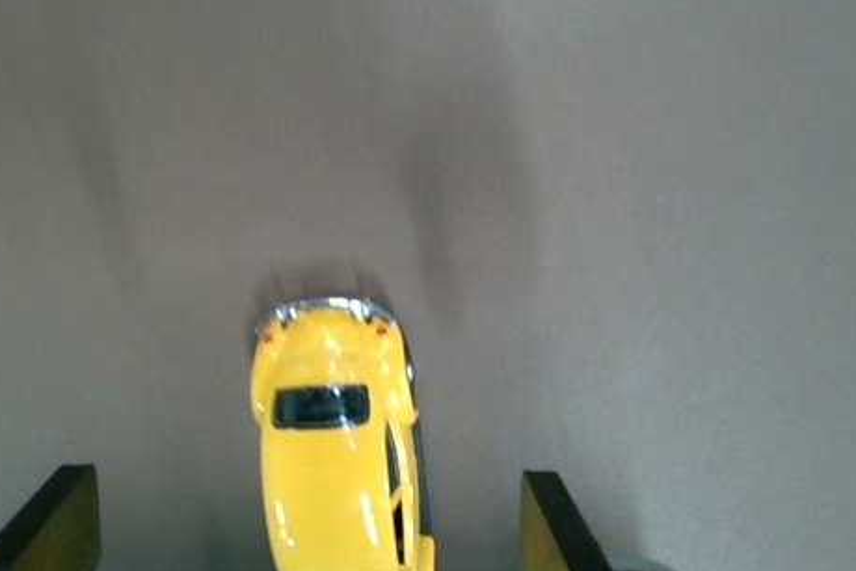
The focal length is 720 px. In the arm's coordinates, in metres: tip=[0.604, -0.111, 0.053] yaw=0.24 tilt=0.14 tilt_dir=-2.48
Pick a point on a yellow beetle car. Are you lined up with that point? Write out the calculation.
Yellow beetle car: pixel (335, 493)
Going straight down, the gripper lands at: (330, 445)
Error right in the picture ≈ 0.001 m
Error up in the picture ≈ -0.013 m
Picture right, in the arm's axes = (cos(yaw), sin(yaw)) = (cos(0.24), sin(0.24)) = (0.971, 0.238)
Picture up, in the arm's axes = (-sin(yaw), cos(yaw)) = (-0.238, 0.971)
Move = error right * picture right + error up * picture up = 0.001 * (0.971, 0.238) + (-0.013) * (-0.238, 0.971) = (0.004, -0.012) m
Target = tip + move = (0.604, -0.111) + (0.004, -0.012) = (0.608, -0.123) m
Distance to move = sqrt(0.004^2 + (-0.012)^2) = 0.013 m
Lined up (within 0.02 m)? 0.013 < 0.02, so yes
